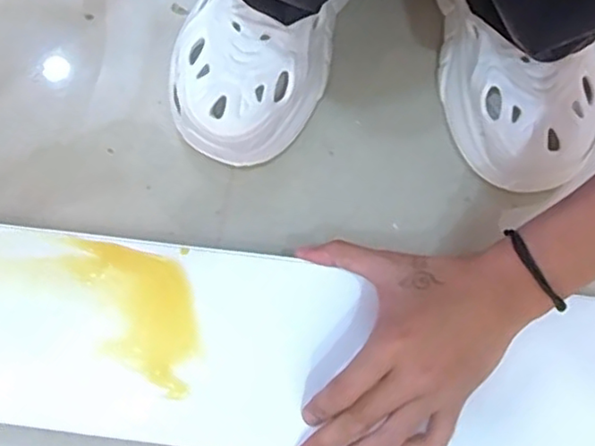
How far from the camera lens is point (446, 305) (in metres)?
0.38

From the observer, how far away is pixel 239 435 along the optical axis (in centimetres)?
39.4

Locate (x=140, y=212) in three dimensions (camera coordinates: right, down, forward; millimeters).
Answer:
(-115, -8, 458)

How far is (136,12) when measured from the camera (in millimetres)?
515

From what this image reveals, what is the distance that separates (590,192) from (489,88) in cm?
12.7

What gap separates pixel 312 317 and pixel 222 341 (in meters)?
0.06

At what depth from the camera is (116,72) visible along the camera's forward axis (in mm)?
499

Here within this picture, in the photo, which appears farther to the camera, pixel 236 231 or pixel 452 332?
pixel 236 231

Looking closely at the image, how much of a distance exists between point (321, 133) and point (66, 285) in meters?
0.21

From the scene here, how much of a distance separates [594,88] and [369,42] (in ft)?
0.56

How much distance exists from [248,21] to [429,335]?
0.25 metres

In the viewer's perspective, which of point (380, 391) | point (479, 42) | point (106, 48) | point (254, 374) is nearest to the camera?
point (380, 391)

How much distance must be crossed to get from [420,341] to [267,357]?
101 millimetres

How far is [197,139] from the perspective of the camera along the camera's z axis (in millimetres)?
450

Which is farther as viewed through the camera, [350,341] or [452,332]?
[350,341]

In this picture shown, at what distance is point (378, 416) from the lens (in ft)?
1.22

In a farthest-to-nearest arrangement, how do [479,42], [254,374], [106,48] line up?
[106,48] → [479,42] → [254,374]

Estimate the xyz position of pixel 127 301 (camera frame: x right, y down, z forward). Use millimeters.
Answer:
(-112, 51, 416)

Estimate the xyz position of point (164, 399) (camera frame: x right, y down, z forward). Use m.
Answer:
(-0.083, 0.110, 0.398)

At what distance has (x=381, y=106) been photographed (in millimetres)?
494

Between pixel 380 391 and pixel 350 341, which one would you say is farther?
pixel 350 341

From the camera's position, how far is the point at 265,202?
0.47m

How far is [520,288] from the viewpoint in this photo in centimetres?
37.7
